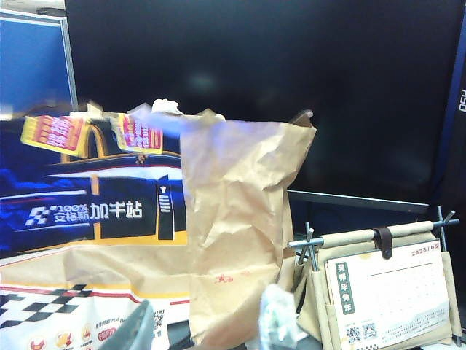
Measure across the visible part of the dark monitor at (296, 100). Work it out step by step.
True span: about 57.9 cm
Endpoints: (95, 100), (445, 100)
Span in the image = 445 - 95 = 350 px
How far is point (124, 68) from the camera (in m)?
0.59
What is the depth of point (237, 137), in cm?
35.7
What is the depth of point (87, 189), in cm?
36.8
